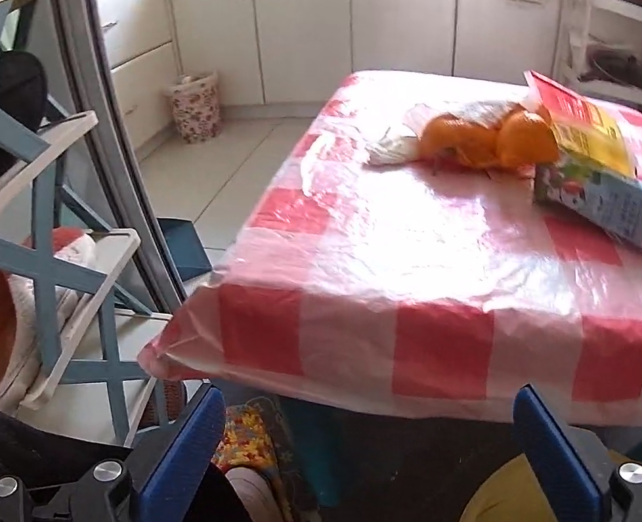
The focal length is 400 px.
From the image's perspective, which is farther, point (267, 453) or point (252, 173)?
point (252, 173)

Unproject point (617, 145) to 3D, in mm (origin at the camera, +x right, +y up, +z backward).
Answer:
(245, 102, -263)

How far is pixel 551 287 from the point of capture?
22.1 centimetres

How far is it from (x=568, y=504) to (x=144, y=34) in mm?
1649

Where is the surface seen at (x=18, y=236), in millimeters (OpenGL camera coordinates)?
(-293, 27, -309)

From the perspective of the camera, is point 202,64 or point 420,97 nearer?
point 420,97

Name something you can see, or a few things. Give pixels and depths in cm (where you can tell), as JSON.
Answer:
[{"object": "red-and-white checked plastic cloth", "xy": [436, 273], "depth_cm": 23.8}, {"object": "red-and-yellow snack packet", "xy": [580, 129], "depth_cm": 28.5}, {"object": "clear bag", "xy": [485, 138]}]

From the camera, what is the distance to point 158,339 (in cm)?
28.7

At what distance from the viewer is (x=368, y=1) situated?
3.932 ft

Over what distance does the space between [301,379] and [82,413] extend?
394mm

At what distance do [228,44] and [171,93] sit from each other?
0.289 metres

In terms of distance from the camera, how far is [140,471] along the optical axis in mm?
75

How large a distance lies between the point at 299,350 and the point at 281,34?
1440mm

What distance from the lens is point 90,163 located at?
50.1cm

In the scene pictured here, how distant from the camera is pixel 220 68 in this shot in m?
1.484

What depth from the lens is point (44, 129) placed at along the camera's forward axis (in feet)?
1.169

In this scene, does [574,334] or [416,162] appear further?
[416,162]

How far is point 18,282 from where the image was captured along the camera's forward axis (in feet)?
1.013
